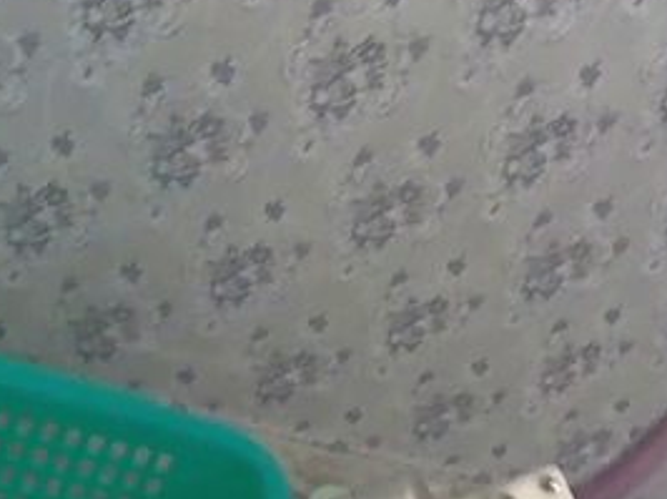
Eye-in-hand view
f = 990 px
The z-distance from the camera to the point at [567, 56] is 505 millimetres.
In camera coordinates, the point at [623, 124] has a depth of 535 millimetres.
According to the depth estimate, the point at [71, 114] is 475 millimetres from the camera.
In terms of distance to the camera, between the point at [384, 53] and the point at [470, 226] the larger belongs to the point at [470, 226].
